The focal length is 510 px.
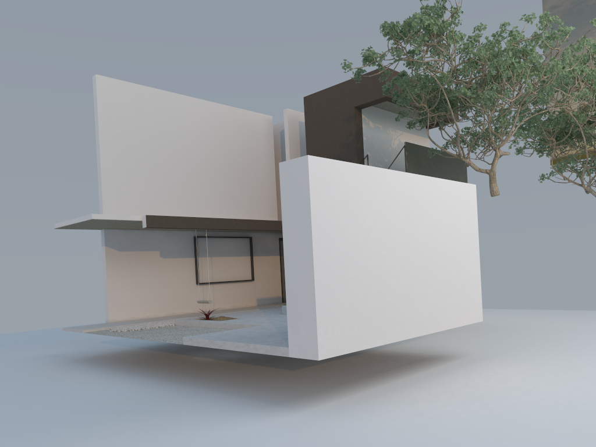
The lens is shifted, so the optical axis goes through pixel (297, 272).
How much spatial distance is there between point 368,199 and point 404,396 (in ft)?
8.46

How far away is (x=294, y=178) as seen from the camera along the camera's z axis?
238 inches

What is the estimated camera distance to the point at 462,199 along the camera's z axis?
27.9 ft

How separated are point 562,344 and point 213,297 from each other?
337 inches

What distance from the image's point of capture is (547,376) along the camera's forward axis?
23.8 feet

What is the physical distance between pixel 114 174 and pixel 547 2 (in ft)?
63.6

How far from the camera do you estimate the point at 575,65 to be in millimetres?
10347

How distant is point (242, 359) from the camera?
9.99 m

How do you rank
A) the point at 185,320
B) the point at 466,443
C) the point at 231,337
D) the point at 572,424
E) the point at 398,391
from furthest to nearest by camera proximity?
the point at 185,320, the point at 231,337, the point at 398,391, the point at 572,424, the point at 466,443

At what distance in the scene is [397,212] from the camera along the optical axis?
7.14 metres

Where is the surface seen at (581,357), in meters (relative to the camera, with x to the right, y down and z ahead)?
(4.67, 1.41, 8.48)

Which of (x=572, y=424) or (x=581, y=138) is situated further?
(x=581, y=138)

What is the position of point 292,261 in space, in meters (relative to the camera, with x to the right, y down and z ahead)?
(-0.07, -0.12, 6.13)

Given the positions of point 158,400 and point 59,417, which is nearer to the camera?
point 59,417

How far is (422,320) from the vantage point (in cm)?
750

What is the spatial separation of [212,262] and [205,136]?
346 cm

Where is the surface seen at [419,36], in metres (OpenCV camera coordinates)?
(2.09, -4.05, 8.82)

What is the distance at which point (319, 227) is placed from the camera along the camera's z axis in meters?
5.98

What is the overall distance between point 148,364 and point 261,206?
6.87 meters

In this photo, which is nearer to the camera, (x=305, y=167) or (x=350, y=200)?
(x=305, y=167)

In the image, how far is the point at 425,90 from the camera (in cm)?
1008

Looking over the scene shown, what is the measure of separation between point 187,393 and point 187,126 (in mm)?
8564

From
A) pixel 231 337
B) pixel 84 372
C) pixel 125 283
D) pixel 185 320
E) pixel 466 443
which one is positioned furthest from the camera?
pixel 125 283
